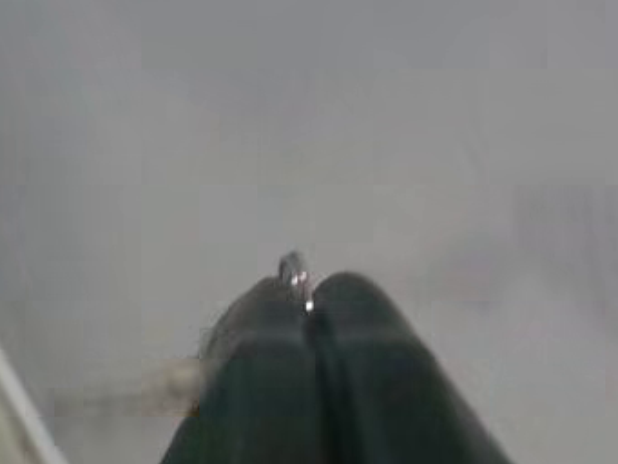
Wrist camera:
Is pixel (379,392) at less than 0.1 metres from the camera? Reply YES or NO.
YES
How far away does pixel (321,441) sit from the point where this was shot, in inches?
2.5 inches
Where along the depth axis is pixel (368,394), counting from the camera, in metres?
0.068 metres
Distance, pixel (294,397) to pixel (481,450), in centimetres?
1.7 centimetres
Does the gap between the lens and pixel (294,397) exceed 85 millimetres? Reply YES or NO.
NO
